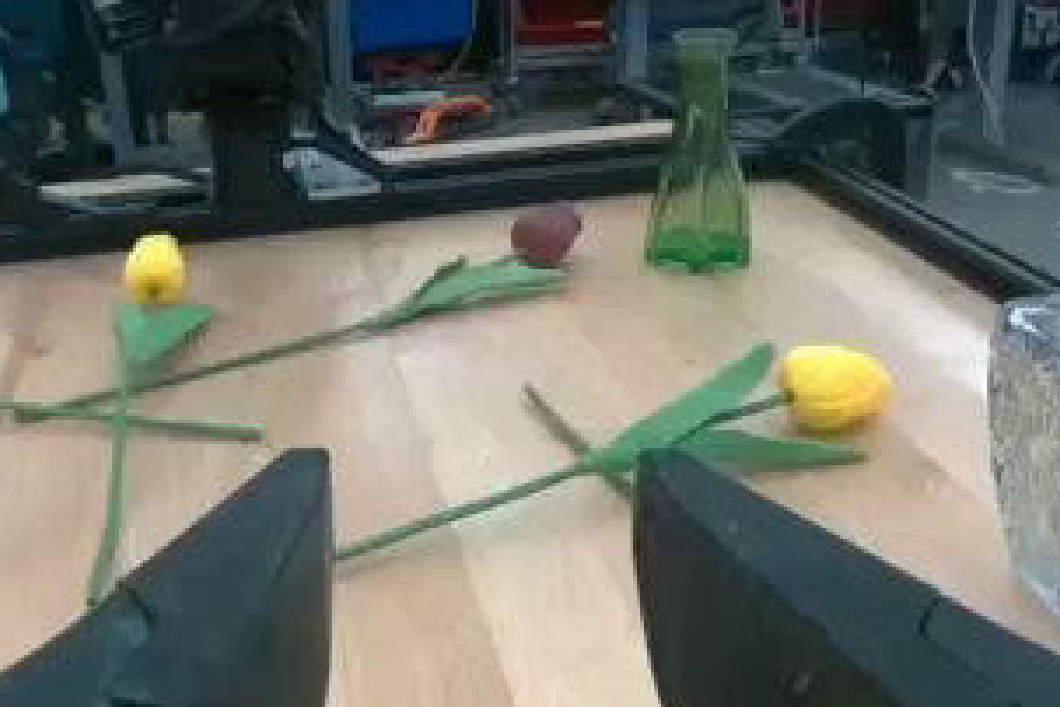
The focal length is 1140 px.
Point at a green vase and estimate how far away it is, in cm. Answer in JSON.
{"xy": [701, 208], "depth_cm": 62.6}
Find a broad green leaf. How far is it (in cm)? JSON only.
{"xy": [732, 383], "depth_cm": 45.0}
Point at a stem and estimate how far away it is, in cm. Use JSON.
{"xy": [404, 533], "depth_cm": 41.2}
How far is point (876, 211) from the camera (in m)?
0.678
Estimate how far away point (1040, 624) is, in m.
0.343
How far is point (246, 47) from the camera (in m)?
0.690
